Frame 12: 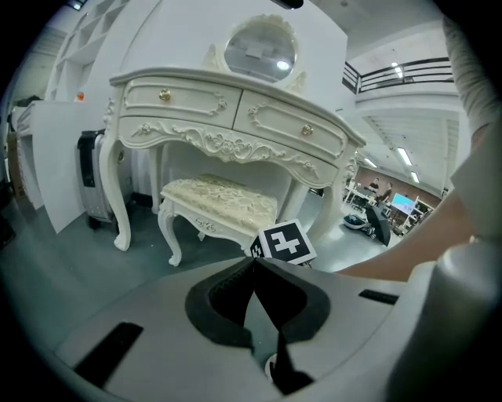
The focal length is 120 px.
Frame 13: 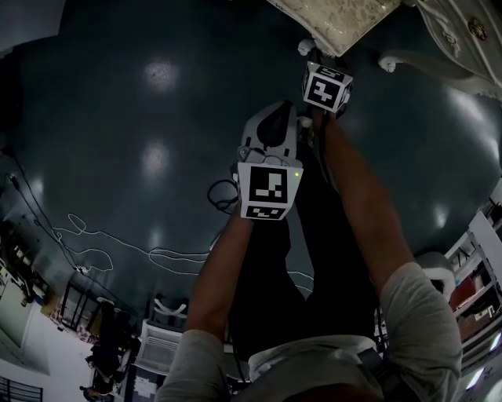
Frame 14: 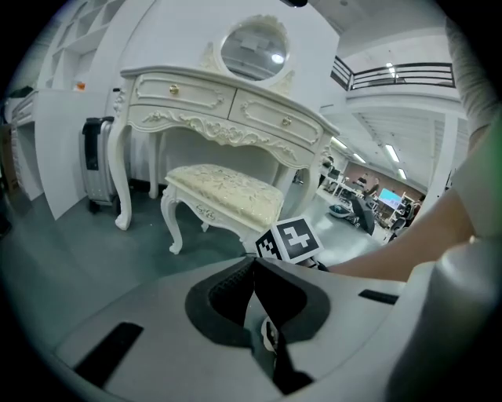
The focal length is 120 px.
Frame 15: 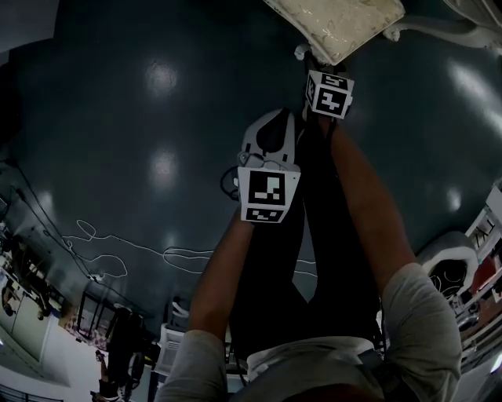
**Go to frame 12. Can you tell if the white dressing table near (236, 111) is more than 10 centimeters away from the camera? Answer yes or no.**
yes

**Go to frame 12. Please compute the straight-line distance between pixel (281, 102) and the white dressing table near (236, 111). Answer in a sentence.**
The distance separating pixel (281, 102) and the white dressing table near (236, 111) is roughly 12.7 centimeters.

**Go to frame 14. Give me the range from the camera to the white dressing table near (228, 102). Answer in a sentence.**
The white dressing table near (228, 102) appears at a camera distance of 33.7 centimeters.

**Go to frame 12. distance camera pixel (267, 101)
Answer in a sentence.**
The depth of pixel (267, 101) is 26.7 centimeters.

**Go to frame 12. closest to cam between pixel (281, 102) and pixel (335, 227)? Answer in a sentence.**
Looking at pixel (281, 102) and pixel (335, 227), the camera sits closer to pixel (281, 102).

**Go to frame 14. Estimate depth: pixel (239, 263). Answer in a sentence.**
The picture puts pixel (239, 263) at a depth of 9.3 centimeters.

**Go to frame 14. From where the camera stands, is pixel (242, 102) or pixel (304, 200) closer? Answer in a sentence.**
Measured from the camera, the closer of pixel (242, 102) and pixel (304, 200) is pixel (242, 102).

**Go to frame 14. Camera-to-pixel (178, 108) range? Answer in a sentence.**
The z-distance from the camera to pixel (178, 108) is 30.0 centimeters.

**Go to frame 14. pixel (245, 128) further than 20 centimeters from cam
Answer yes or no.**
yes

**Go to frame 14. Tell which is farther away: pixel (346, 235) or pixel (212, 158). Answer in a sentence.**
Comparing pixel (212, 158) and pixel (346, 235), the more distant object is pixel (346, 235).

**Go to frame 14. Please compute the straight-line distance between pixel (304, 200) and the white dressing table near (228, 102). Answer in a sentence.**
Going straight from pixel (304, 200) to the white dressing table near (228, 102) covers 53.1 centimeters.

